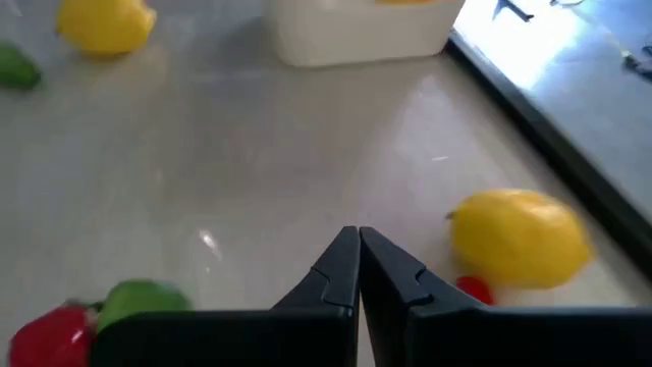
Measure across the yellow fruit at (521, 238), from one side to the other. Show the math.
Physical size ≈ 5.1 cm
Edge pixels: (521, 191), (521, 286)
Apparent size = 286 - 191 = 95 px
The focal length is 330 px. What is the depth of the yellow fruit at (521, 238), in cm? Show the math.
Distance = focal length × physical size / apparent size = 330 × 5.1 / 95 = 17.7 cm
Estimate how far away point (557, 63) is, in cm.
214.1
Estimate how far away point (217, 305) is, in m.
0.17
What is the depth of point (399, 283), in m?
0.07
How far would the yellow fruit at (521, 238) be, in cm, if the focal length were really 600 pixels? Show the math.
Distance = focal length × physical size / apparent size = 600 × 5.1 / 95 = 32.2 cm
